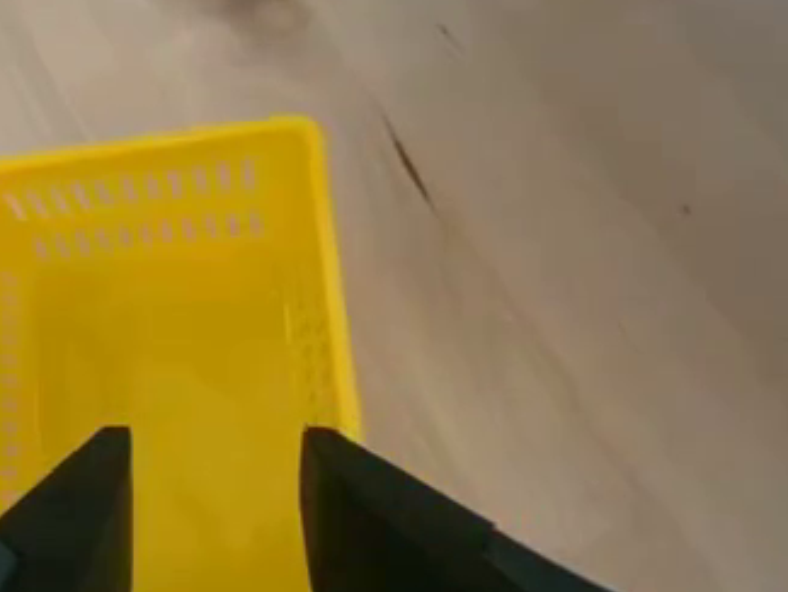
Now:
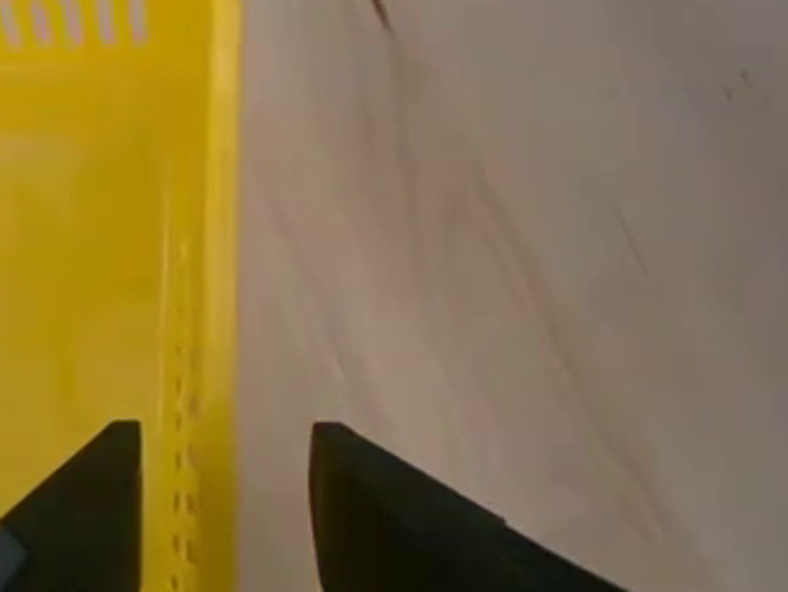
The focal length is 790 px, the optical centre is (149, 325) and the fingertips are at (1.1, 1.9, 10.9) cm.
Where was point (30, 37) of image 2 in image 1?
[179, 239]
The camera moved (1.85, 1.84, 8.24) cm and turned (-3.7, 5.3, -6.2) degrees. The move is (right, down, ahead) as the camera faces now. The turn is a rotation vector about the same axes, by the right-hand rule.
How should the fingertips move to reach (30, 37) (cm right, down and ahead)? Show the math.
Same point in image 1: (179, 239)
Lens distortion: small
Without the rotation = (179, 239) rotated by (3.7, -5.3, 6.2) degrees = (118, 187)
Parallax in y = 187 - 37 = 150 px
Pixels from centre = 187 - 325 = -138 px
Depth = (focal length × move down - pixels from centre × move ahead) / parallax = (790 × 1.84 - (-138) × 8.24) / 150 = (1453.6 - (-1137.12)) / 150 = 2590.72 / 150 = 17.3 cm
Right of the camera = (x - centre x) × depth / focal length = (30 - 149) × 17.3 / 790 = -2.6 cm
Down from the camera = (y - centre y) × depth / focal length = (37 - 325) × 17.3 / 790 = -6.3 cm
From the fingertips = (right, down, depth) - fingertips = (-2.6, -6.3, 17.3) - (1.1, 1.9, 10.9) = (-3.7, -8.2, 6.4) cm
Is that point where the fingertips would close? no
